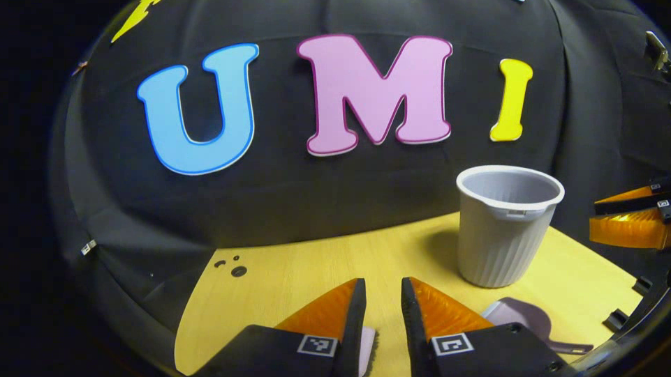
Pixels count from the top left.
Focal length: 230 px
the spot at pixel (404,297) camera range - 4.5 inches
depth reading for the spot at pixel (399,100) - 17.7 inches
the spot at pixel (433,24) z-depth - 14.3 inches
